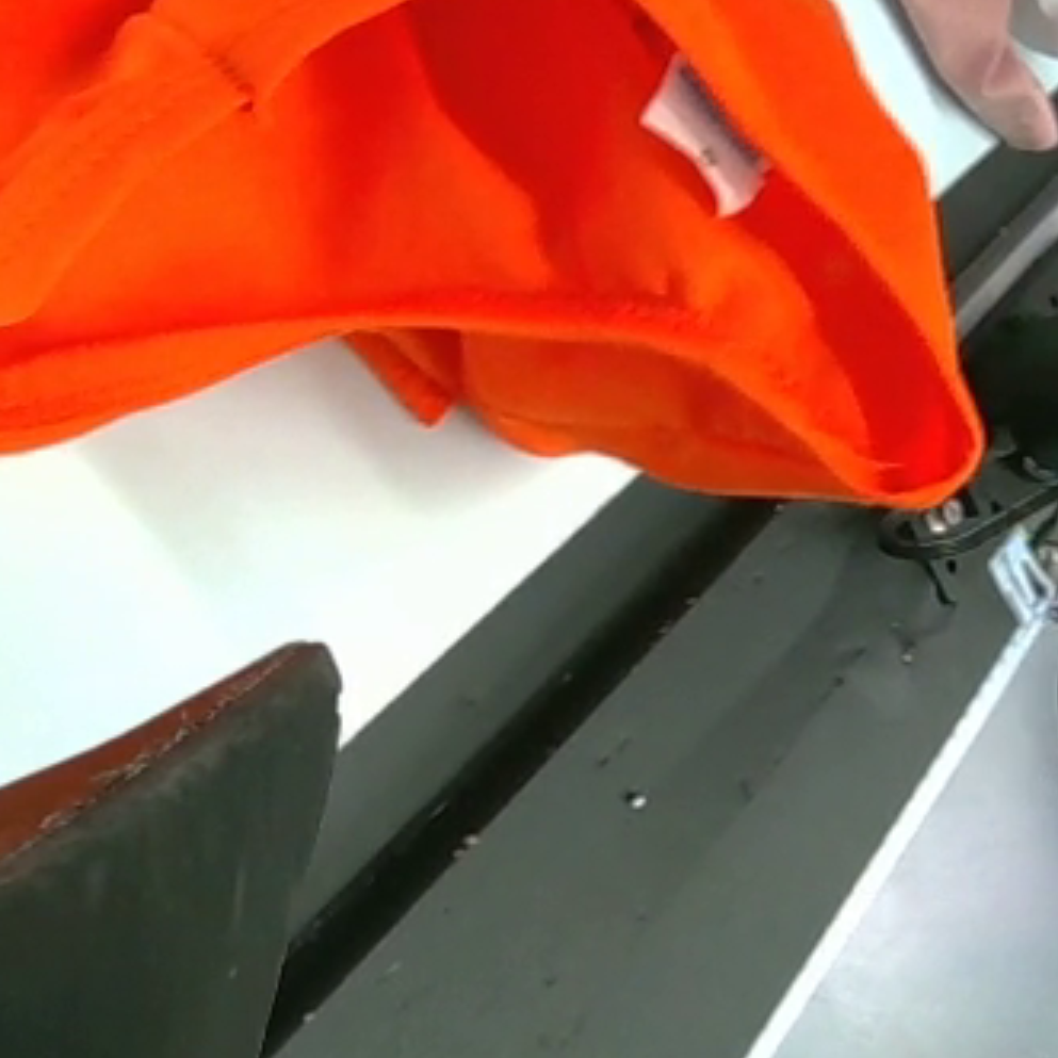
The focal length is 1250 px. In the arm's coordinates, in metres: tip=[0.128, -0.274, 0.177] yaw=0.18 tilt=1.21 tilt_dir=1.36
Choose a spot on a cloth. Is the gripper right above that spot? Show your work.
Cloth: at (119, 75)
Going straight down, the gripper lands at: (150, 696)
Error right in the image ≈ -0.042 m
Error up in the image ≈ 0.095 m
Image right, in the arm's axes = (cos(yaw), sin(yaw)) = (cos(0.18), sin(0.18)) = (0.984, 0.179)
Image up, in the arm's axes = (-sin(yaw), cos(yaw)) = (-0.179, 0.984)
Move = error right × image right + error up × image up = -0.042 × (0.984, 0.179) + 0.095 × (-0.179, 0.984) = (-0.058, 0.086) m
Target = tip + move = (0.128, -0.274) + (-0.058, 0.086) = (0.070, -0.188) m
Length of the move = √((-0.058)² + 0.086²) = 0.104 m
Lined up (within 0.02 m)? 0.104 ≥ 0.02, so no
